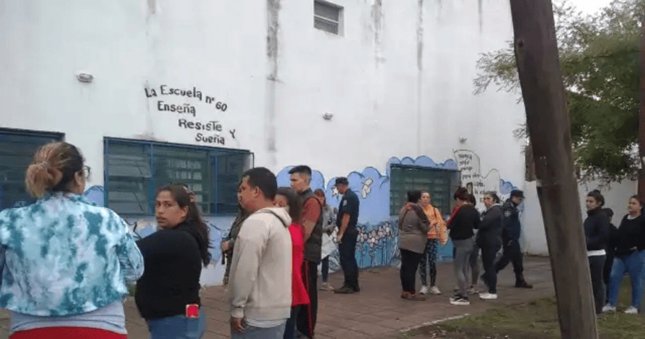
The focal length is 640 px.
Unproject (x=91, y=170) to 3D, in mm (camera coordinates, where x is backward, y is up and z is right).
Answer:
(-8586, -7, -3102)

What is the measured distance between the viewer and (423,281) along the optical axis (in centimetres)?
997

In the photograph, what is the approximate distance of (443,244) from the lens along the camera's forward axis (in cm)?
1045

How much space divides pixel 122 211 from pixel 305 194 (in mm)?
3574

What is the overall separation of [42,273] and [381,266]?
10.7 metres

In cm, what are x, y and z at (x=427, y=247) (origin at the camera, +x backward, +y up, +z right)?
(-1003, -123, 165)

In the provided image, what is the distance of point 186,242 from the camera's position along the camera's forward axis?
356 centimetres

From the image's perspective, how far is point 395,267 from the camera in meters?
13.1

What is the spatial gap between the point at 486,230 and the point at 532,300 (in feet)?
4.04

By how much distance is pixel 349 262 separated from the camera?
385 inches

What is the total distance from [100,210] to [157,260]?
2.38ft

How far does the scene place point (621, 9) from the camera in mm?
11289

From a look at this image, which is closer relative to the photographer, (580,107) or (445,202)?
(580,107)

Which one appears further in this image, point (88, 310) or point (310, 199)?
point (310, 199)

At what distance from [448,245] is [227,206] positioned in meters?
6.27

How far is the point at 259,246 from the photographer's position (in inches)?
142

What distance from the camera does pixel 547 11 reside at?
97.0 inches

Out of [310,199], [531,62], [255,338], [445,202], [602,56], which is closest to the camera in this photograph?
[531,62]

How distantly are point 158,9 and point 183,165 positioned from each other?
2346mm

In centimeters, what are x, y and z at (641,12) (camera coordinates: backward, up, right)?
(-1073, 264, 535)

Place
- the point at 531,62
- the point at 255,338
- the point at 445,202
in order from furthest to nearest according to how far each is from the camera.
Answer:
1. the point at 445,202
2. the point at 255,338
3. the point at 531,62

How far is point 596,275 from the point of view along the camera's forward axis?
802 centimetres
